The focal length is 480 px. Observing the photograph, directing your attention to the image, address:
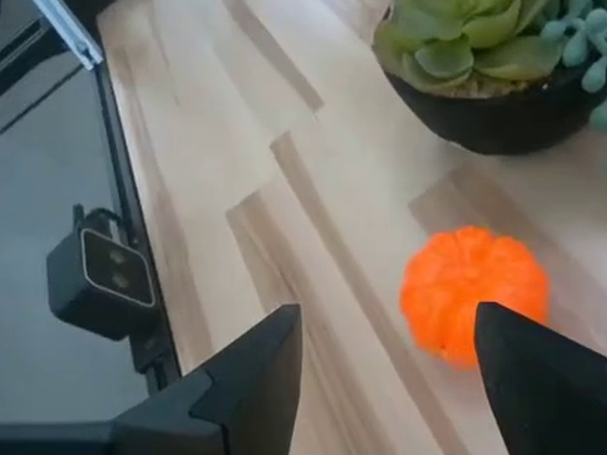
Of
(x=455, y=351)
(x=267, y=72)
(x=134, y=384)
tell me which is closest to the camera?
(x=455, y=351)

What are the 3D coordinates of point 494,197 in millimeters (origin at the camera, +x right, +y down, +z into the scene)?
(86, -14, 211)

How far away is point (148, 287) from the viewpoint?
276mm

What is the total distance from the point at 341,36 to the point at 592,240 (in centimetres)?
21.5

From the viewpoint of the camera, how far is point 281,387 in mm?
82

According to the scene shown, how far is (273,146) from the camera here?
0.306 meters

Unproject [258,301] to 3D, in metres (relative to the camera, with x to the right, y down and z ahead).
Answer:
(-0.023, 0.038, 0.253)

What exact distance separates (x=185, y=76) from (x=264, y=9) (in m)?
0.083

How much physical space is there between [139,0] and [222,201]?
34.1 centimetres

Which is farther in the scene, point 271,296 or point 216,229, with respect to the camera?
point 216,229

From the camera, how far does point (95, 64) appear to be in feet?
1.639

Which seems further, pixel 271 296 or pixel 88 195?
pixel 88 195

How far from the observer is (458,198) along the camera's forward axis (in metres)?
0.221

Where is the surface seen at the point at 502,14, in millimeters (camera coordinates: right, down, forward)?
(67, -72, 158)

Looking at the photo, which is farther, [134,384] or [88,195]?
[88,195]

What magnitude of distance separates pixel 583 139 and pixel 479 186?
49 mm

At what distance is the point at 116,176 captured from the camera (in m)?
0.379

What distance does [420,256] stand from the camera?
0.177 metres

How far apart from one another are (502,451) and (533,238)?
0.277ft

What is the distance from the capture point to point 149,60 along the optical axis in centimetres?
44.8

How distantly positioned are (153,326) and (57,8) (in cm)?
38.5

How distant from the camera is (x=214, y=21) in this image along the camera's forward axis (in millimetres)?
422

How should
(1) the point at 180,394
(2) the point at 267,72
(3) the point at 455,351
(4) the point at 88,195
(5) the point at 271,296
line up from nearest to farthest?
(1) the point at 180,394 → (3) the point at 455,351 → (5) the point at 271,296 → (2) the point at 267,72 → (4) the point at 88,195
